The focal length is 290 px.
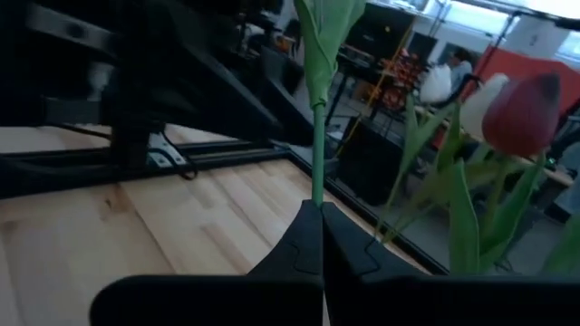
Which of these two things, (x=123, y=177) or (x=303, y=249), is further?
(x=123, y=177)

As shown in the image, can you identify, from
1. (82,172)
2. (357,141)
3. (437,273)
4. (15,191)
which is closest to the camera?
(15,191)

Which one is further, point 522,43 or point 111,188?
point 522,43

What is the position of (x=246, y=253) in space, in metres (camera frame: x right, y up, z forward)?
(-0.065, -0.125, 0.419)

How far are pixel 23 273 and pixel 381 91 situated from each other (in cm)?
319.2

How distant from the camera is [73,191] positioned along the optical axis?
1.325 ft

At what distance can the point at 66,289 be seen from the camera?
292 mm

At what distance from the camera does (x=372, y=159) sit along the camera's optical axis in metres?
2.498

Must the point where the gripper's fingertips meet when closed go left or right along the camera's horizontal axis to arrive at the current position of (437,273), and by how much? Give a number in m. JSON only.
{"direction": "right", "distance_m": 0.248}

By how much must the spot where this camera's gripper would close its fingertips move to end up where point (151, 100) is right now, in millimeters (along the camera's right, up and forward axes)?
(-74, 47, 23)

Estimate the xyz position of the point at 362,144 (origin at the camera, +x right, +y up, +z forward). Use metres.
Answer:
(0.600, 0.175, 2.525)

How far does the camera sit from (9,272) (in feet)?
0.944

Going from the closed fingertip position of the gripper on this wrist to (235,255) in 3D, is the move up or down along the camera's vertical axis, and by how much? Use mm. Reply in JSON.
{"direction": "down", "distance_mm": 108}

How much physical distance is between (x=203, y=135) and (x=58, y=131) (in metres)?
0.265

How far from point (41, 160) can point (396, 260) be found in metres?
0.509

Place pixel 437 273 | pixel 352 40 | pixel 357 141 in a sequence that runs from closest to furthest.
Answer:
1. pixel 437 273
2. pixel 357 141
3. pixel 352 40

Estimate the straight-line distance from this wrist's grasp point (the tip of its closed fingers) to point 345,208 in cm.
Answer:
52.8

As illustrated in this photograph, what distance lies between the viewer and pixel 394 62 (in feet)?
9.114

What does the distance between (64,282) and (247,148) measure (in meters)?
0.439

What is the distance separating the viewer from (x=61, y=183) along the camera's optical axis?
0.394m

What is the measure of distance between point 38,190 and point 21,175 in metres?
0.030

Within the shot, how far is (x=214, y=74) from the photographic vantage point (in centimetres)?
13.0

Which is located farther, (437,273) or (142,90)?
(437,273)

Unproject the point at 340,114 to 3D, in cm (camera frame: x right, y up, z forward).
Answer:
(58.8, 62.3, 365.4)

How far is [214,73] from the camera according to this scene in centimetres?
13.0

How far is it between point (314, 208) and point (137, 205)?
1.315 ft

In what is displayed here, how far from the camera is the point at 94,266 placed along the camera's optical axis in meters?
0.321
